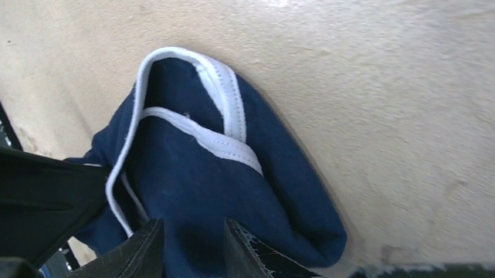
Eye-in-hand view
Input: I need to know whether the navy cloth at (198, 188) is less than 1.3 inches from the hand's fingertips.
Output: yes
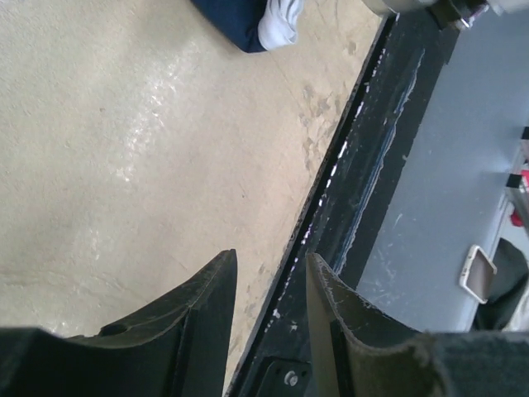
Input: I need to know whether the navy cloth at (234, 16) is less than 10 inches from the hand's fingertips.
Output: yes
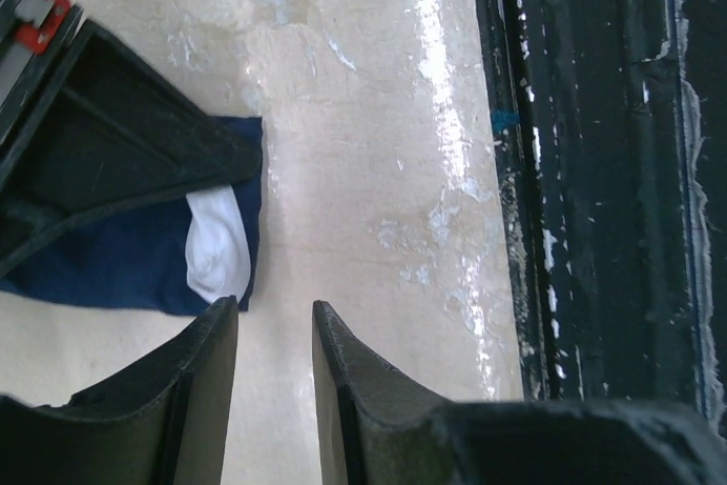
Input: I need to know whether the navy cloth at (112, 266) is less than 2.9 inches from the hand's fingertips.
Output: no
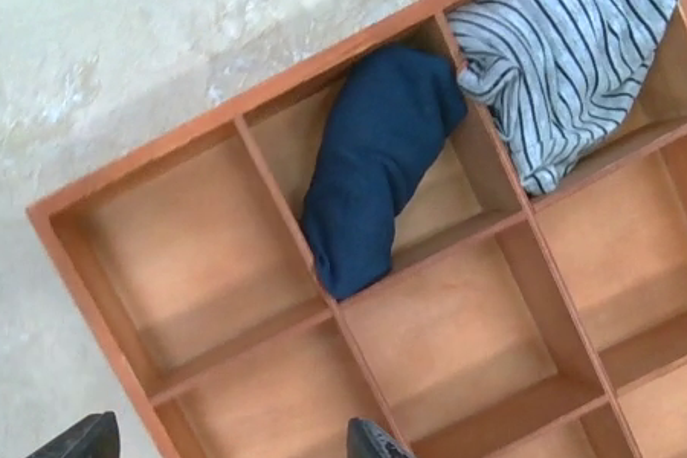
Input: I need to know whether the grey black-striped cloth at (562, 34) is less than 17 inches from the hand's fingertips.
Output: yes
